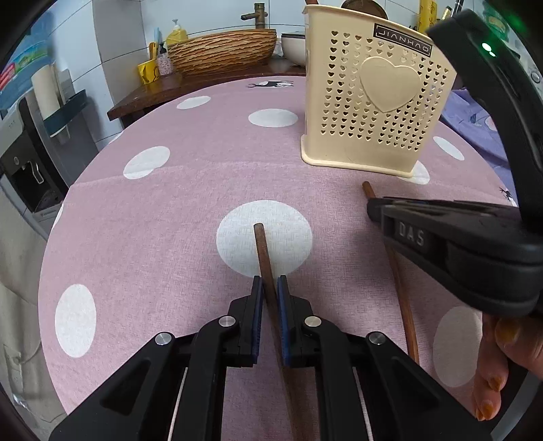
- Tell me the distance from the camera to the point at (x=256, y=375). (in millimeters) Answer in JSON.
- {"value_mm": 97}
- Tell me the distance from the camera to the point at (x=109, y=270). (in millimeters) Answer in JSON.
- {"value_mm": 134}
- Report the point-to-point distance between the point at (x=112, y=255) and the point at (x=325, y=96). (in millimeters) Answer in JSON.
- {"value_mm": 224}
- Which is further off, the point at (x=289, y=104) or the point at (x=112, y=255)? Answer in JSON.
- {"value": "point at (x=289, y=104)"}
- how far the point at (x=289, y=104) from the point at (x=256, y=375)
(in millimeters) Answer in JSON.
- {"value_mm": 356}
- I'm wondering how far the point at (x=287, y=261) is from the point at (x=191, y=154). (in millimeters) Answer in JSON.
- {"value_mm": 170}
